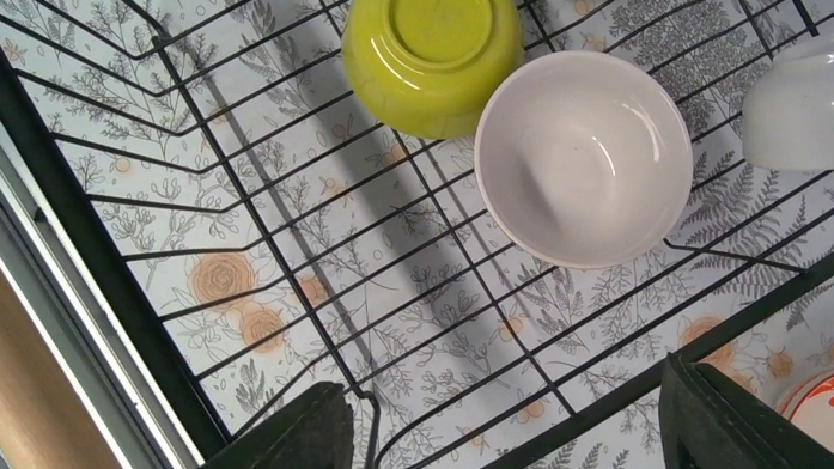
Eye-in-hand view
- Left or right: which way does the white bowl near column 582, row 144 travel to reach the yellow-green bowl near column 433, row 47 in this shot?
a) right
b) left
- b
- Compared to the white bowl near column 582, row 144, is the yellow-green bowl near column 433, row 47 down or up on screen?
a) down
b) up
- b
